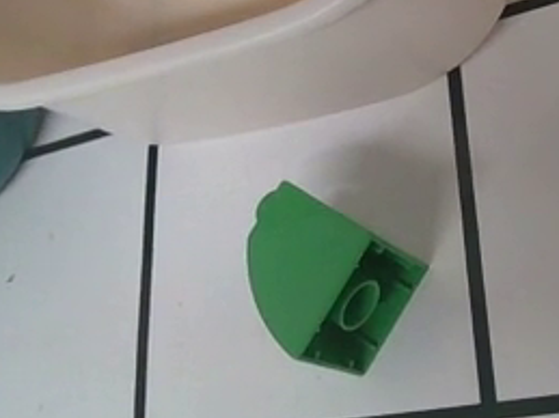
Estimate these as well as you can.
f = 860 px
[request] How far does the half-round green brick at (335, 283) lie from the point of view of this shot in m? Use a full sentence.
[reply] Relative to the camera, the half-round green brick at (335, 283) sits at a depth of 0.184 meters.
[request] Where along the depth axis is the spot at pixel (484, 223), counting from the camera in m? Use a full sentence.
[reply] The camera is separated from the spot at pixel (484, 223) by 0.203 meters.
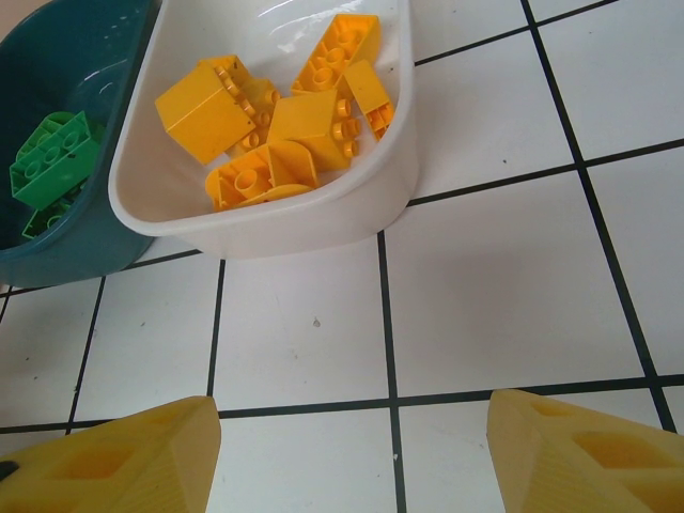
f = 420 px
[request] How far does the spot at pixel (592, 35) lie from the point of view of this shot in m? Use a full sentence.
[reply] Relative to the camera, the spot at pixel (592, 35) sits at a depth of 0.224 meters.
[request] Where along the depth axis is the spot at pixel (160, 71), counting from the camera in m? Use a full sentence.
[reply] The camera is separated from the spot at pixel (160, 71) by 0.261 meters.
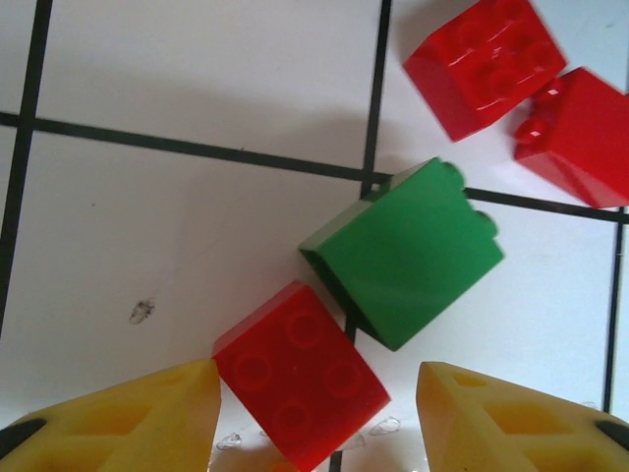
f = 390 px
[request] How far does the red lego at (300, 374) lie from the point of view of this shot in m? Use a full sentence.
[reply] Relative to the camera, the red lego at (300, 374) sits at a depth of 0.099 meters.
[request] Where along the depth axis is the spot at pixel (526, 75), counting from the camera in m? Use a full sentence.
[reply] The camera is separated from the spot at pixel (526, 75) by 0.115 meters.
